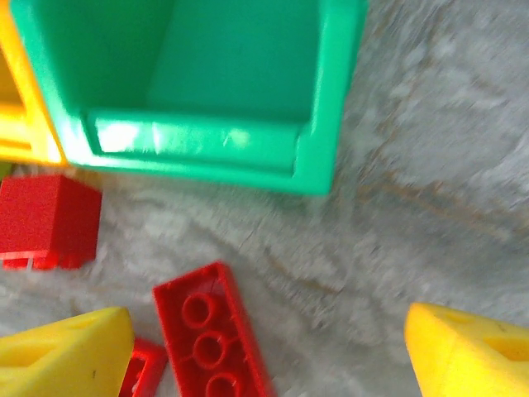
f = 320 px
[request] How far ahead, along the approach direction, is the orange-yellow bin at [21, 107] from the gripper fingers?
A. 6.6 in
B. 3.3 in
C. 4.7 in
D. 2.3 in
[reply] B
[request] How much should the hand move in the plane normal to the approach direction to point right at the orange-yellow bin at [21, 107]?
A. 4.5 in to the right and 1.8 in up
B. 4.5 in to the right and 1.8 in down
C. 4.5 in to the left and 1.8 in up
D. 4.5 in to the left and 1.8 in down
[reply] C
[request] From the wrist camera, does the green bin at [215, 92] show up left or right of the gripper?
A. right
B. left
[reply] B
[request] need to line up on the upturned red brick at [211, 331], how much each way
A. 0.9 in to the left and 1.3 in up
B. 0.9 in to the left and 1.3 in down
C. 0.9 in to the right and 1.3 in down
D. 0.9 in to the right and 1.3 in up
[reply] B
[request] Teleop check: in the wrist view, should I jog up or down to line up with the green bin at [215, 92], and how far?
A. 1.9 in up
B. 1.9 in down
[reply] A
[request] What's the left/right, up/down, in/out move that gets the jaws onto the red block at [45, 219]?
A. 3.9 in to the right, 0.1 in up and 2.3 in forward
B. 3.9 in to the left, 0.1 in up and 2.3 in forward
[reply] B
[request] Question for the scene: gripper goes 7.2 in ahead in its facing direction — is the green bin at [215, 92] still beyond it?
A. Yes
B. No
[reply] B
